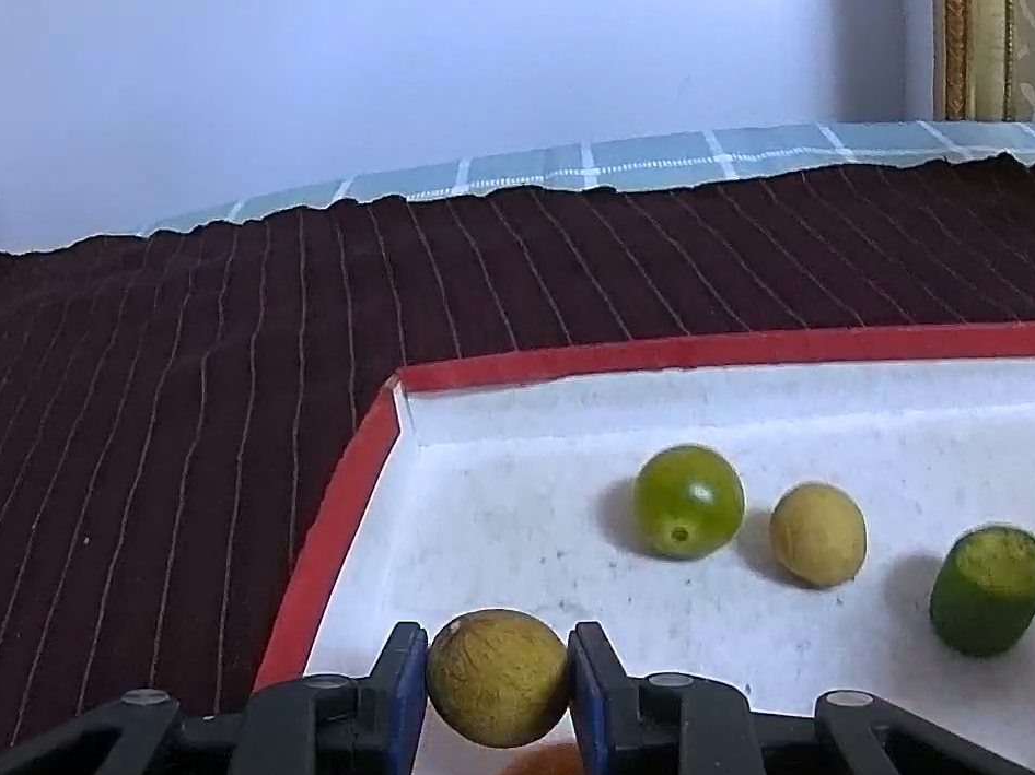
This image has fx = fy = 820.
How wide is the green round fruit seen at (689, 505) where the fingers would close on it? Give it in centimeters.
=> 3.3 cm
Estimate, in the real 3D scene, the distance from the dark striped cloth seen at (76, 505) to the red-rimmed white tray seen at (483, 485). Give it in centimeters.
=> 17.9 cm
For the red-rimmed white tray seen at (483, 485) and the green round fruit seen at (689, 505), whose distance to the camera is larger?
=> the red-rimmed white tray
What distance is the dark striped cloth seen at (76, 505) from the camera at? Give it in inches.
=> 12.5 in
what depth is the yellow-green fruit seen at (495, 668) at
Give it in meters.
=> 0.127 m
